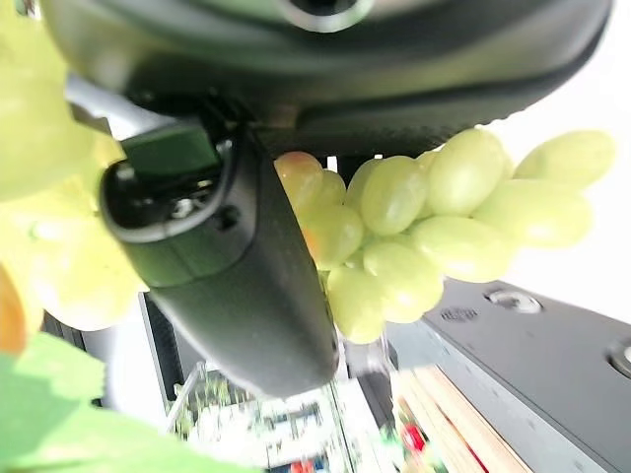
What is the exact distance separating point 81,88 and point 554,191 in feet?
0.37

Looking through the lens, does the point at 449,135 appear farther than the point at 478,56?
Yes

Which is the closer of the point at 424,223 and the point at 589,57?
the point at 589,57

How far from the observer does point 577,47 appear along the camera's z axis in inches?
1.85

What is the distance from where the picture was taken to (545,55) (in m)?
0.05

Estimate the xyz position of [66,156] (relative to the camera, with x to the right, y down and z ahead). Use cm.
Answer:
(-5.1, -1.7, 6.4)

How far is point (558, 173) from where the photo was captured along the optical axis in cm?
9.1

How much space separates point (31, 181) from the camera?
0.210 ft

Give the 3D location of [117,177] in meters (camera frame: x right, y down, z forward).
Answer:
(-0.036, -0.011, 0.056)

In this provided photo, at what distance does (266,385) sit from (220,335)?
0.91 inches

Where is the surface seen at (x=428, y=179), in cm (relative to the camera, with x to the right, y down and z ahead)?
(3.6, -1.9, 9.5)

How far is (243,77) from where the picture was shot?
0.152ft

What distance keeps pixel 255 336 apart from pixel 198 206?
3.2cm

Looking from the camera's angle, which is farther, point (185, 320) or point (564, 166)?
point (564, 166)

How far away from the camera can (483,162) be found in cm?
8.8

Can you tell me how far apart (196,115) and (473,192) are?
78 millimetres

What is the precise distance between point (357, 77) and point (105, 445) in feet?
0.36

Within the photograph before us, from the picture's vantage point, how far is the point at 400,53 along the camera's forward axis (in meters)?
0.04

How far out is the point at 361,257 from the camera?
101 millimetres

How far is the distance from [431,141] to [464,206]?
0.02 metres

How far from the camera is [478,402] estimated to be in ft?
2.17
